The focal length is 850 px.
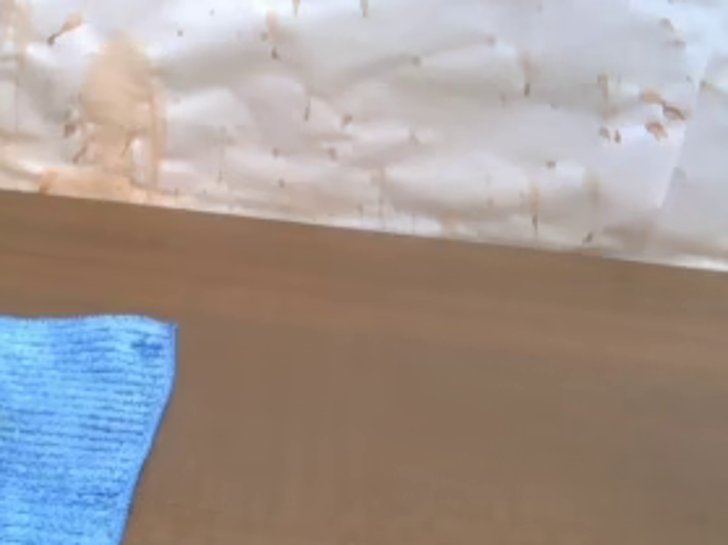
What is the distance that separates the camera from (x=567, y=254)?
2.128 feet

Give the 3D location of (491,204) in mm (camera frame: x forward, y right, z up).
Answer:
(640, 89, 48)

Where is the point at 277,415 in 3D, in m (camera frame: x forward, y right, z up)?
(0.414, -0.043, -0.071)

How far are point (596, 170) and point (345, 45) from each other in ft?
0.649

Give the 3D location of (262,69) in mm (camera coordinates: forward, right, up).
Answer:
(586, -71, 140)

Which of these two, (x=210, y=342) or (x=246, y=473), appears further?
(x=210, y=342)

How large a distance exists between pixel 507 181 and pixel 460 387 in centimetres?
21.4

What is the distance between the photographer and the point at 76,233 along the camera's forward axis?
55.0cm

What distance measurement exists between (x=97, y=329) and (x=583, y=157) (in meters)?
0.367

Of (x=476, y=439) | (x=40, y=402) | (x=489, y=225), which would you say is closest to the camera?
(x=40, y=402)

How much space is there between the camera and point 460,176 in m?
0.629

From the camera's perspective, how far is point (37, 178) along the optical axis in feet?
1.970

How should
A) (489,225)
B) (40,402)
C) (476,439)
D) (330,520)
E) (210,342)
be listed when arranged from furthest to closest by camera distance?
(489,225), (210,342), (476,439), (40,402), (330,520)

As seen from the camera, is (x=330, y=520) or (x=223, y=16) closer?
(x=330, y=520)

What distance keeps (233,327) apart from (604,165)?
0.303 meters

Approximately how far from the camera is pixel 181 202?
0.619 metres

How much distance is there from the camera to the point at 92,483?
1.121 ft

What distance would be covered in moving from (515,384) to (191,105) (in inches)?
11.48

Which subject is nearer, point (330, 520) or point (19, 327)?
point (330, 520)

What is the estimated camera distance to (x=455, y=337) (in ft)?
1.683

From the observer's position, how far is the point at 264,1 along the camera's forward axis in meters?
0.568

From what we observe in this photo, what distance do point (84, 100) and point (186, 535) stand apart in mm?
362

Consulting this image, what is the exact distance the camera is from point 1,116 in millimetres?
579
